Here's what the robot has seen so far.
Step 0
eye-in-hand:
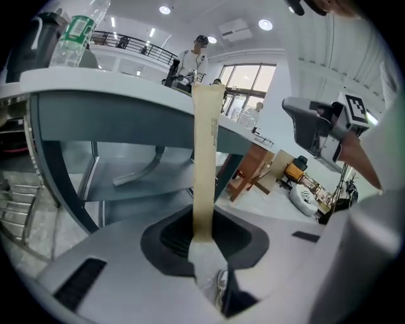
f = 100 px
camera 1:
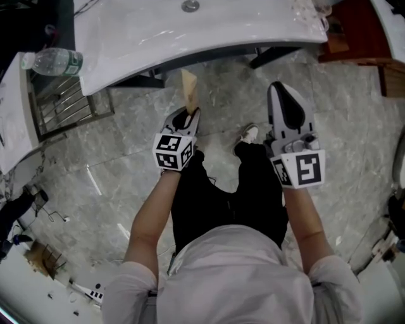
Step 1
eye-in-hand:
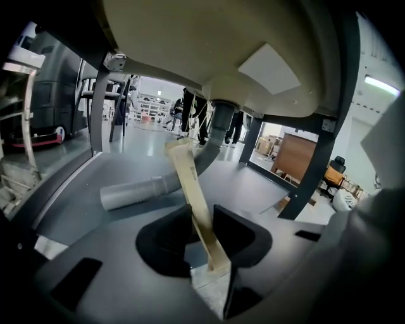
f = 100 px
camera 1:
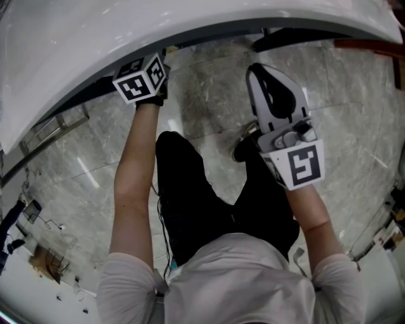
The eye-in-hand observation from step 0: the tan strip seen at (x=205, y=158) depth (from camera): 88 millimetres
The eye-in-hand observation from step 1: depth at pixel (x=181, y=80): 222 millimetres
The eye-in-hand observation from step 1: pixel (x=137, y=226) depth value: 92 millimetres
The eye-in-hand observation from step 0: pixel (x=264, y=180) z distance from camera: 2043 millimetres
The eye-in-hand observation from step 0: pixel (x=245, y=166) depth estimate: 991 millimetres
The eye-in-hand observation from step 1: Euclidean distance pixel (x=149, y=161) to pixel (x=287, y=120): 539 millimetres
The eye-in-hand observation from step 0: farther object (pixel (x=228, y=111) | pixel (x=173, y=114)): pixel (x=228, y=111)
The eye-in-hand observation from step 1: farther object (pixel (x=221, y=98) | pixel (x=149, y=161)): pixel (x=149, y=161)
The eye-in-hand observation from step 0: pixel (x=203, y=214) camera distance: 90 millimetres
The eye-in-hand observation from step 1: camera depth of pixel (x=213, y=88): 143 millimetres
